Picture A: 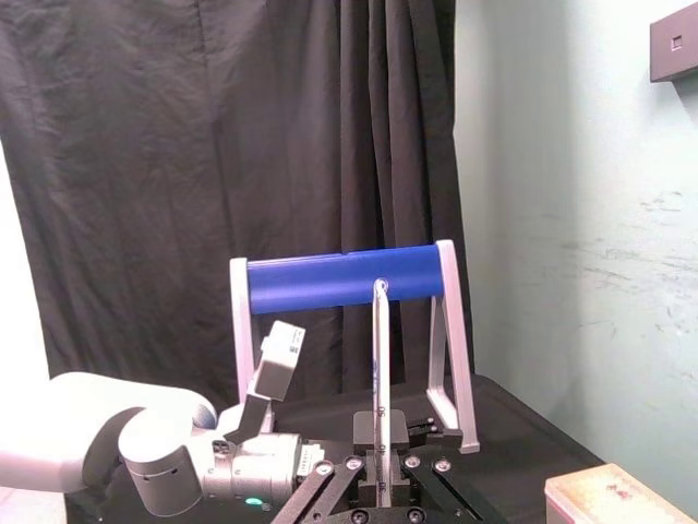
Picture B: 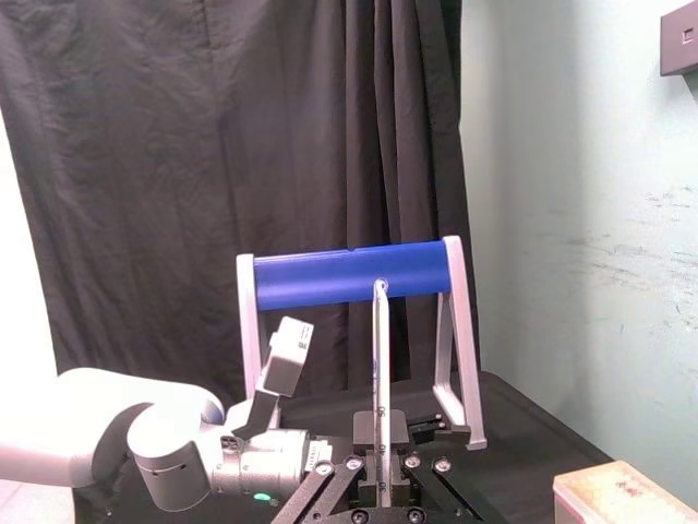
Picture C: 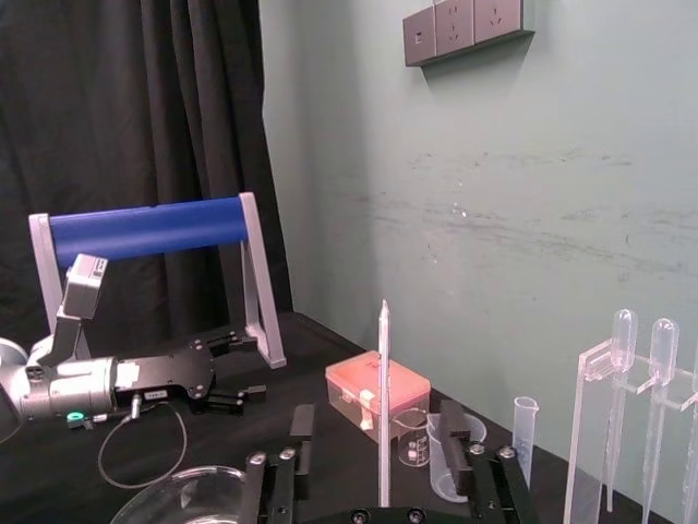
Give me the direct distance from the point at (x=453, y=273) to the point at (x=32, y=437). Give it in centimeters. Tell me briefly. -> roughly 75.2 centimeters
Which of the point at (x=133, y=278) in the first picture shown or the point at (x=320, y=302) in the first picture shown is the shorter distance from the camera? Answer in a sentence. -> It's the point at (x=320, y=302) in the first picture shown.
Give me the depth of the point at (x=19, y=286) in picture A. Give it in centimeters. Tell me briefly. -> 130.0 centimeters or so.
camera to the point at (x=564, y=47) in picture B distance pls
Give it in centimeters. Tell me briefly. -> About 88.5 centimeters from the camera.
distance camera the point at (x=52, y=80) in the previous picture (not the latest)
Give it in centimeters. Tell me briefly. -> Approximately 127.4 centimeters.
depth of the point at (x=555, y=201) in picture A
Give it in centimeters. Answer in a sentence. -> The camera is 95.9 centimeters from the point at (x=555, y=201) in picture A.
